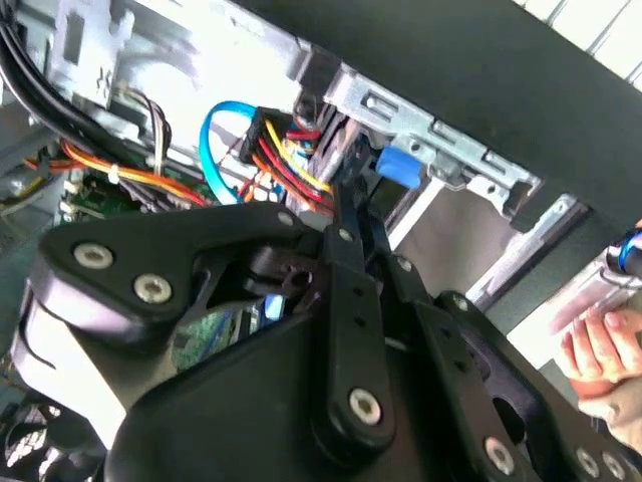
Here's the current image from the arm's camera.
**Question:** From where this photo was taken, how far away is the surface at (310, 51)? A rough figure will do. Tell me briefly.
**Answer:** About 12 cm from the camera.

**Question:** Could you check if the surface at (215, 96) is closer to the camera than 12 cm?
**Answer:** no

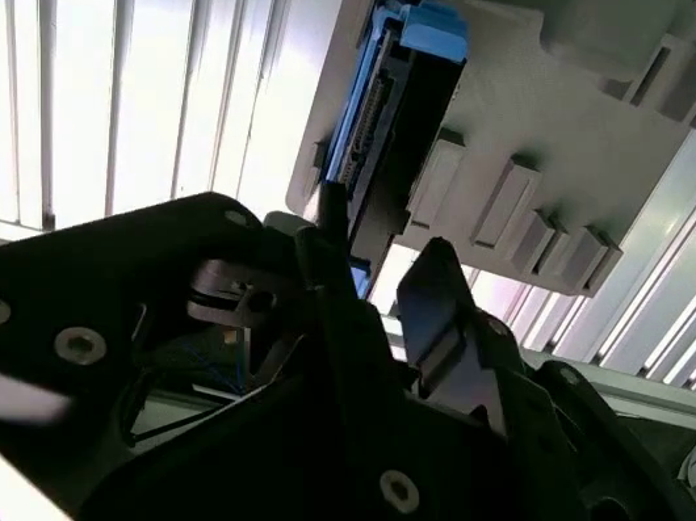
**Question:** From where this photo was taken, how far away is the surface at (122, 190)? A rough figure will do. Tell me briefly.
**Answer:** About 32 cm from the camera.

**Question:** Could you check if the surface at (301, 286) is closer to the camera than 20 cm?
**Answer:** yes

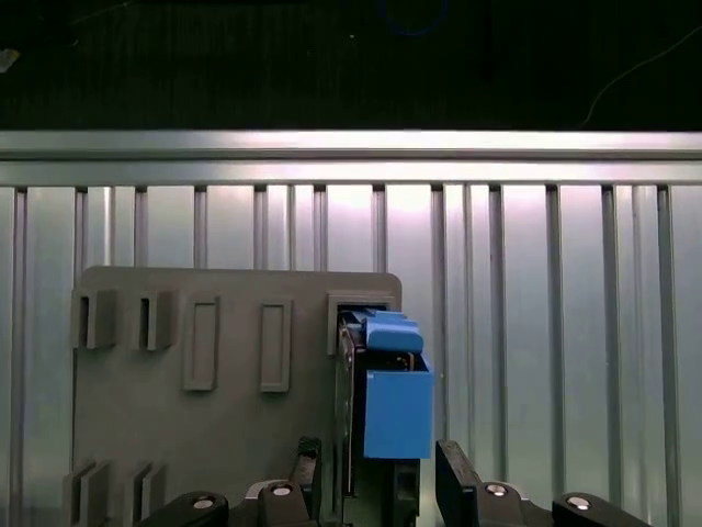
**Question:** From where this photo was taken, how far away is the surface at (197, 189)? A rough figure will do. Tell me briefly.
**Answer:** About 29 cm from the camera.

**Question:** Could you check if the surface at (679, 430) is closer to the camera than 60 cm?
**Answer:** yes

